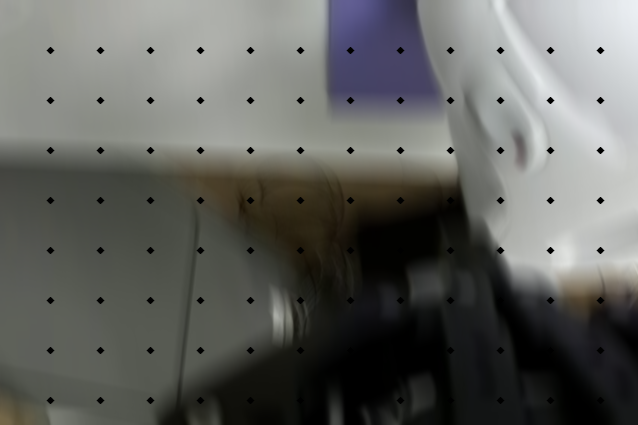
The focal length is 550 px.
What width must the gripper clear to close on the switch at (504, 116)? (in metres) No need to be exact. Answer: 0.02
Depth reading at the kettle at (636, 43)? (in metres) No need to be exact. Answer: 0.21
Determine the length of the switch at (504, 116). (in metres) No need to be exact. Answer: 0.04
